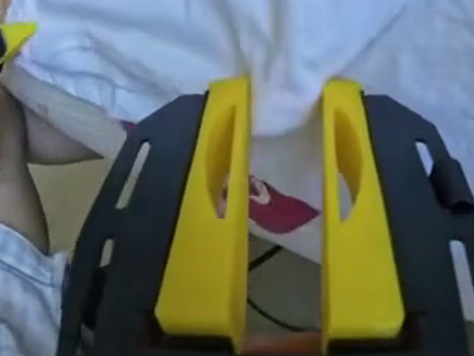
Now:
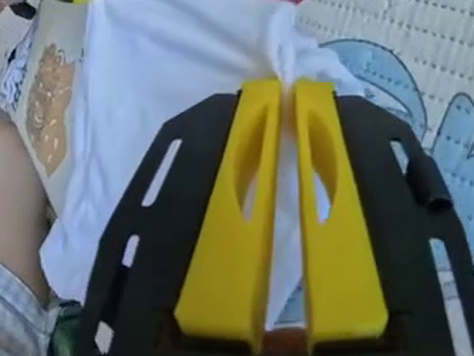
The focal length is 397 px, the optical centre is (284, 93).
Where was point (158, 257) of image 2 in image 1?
on the gripper
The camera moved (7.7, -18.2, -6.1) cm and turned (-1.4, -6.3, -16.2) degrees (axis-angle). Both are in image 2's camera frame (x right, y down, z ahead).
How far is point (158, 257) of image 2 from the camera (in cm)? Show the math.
Match in image 1: it moves with the camera, so can't triangulate
Depth by eye ≈ 6.8 cm
